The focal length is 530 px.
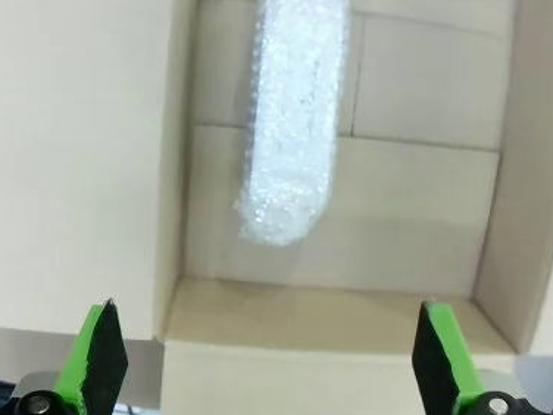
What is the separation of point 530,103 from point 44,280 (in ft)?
1.154

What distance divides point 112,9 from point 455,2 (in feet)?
0.843

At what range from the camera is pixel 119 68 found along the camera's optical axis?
273 mm

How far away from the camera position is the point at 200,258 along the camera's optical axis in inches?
16.47

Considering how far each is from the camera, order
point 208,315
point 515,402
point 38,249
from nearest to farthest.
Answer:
point 515,402 < point 38,249 < point 208,315

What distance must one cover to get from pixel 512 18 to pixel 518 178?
0.127 meters

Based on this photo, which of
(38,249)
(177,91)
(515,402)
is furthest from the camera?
(177,91)

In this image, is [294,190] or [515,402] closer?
[515,402]

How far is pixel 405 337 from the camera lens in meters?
0.362

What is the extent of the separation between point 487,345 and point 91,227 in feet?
0.918

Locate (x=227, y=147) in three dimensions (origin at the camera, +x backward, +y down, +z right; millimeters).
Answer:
(-396, -44, -37)

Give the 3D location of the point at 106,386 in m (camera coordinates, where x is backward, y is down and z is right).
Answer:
(-0.119, 0.044, -0.040)

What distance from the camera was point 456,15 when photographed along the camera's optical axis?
37.5 centimetres

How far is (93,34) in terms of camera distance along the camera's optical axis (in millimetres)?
265

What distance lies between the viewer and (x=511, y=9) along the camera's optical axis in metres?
0.375

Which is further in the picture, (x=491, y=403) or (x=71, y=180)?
(x=71, y=180)

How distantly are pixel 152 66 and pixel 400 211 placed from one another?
0.229 metres

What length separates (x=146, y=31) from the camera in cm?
27.1

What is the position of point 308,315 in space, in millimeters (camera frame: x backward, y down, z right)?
(-381, 78, 23)

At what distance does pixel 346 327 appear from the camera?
1.217ft

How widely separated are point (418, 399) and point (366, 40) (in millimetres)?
260

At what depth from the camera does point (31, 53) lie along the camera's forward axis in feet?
0.855

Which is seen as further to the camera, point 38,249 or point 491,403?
point 38,249
